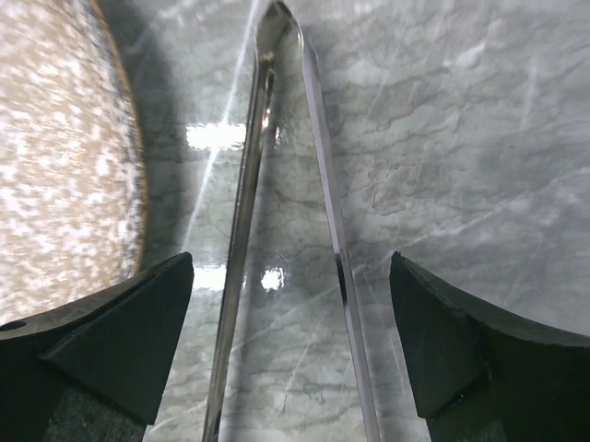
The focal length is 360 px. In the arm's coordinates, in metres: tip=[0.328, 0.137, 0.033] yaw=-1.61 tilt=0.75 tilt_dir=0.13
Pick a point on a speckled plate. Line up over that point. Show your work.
Speckled plate: pixel (72, 177)
Going straight down, the gripper lands at: (298, 252)
Gap right in the image ≈ -0.107 m
Gap up in the image ≈ 0.035 m
Image right, in the arm's axes = (cos(yaw), sin(yaw)) = (cos(-1.61), sin(-1.61)) = (-0.039, -0.999)
Image up, in the arm's axes = (-sin(yaw), cos(yaw)) = (0.999, -0.039)
Move = gap right * image right + gap up * image up = -0.107 * (-0.039, -0.999) + 0.035 * (0.999, -0.039) = (0.039, 0.106) m
Target = tip + move = (0.328, 0.137) + (0.039, 0.106) = (0.367, 0.243) m
Length of the move = sqrt(0.039^2 + 0.106^2) = 0.113 m
Lined up already (within 0.02 m)? 0.113 >= 0.02, so no
